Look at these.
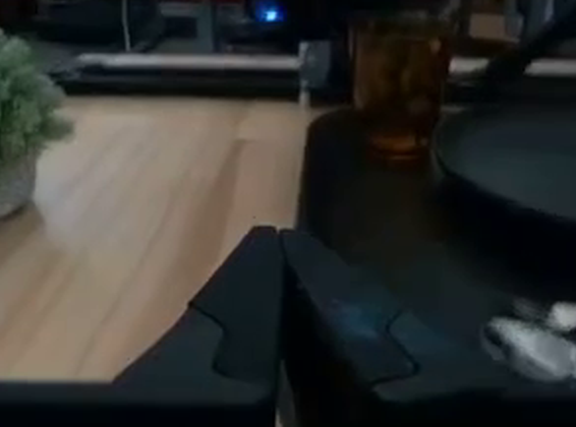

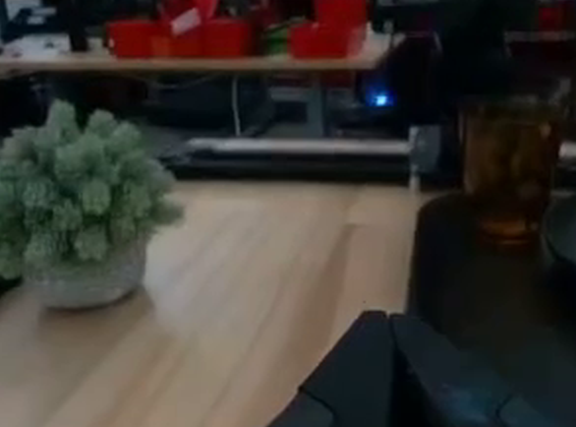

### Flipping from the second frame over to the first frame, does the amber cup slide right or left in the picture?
left

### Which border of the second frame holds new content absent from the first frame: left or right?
left

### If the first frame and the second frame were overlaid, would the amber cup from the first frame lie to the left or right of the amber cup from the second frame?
left

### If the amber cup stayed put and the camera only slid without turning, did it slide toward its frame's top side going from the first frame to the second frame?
yes

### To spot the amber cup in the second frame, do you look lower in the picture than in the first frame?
yes

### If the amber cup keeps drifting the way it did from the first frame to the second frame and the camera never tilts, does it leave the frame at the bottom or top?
bottom

